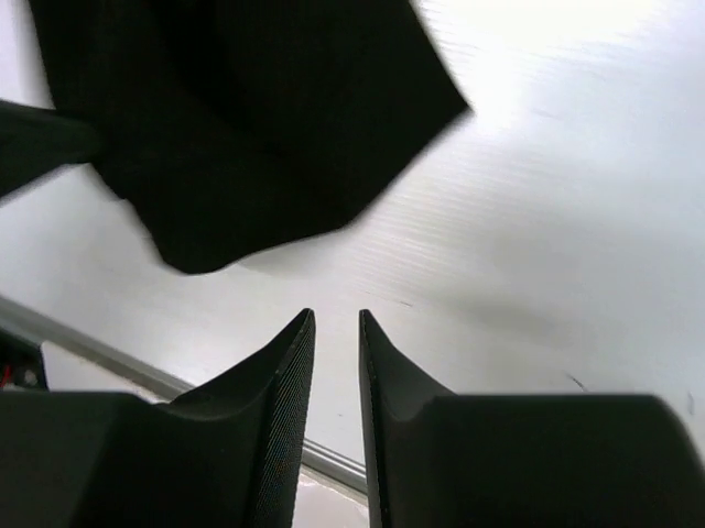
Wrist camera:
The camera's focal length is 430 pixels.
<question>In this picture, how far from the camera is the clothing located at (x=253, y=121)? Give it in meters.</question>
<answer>0.276 meters</answer>
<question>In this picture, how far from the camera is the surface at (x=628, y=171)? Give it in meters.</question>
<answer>0.216 meters</answer>
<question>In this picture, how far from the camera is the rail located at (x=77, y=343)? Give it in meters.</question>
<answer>0.466 meters</answer>
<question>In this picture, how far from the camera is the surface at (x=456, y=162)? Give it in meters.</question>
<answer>0.248 meters</answer>
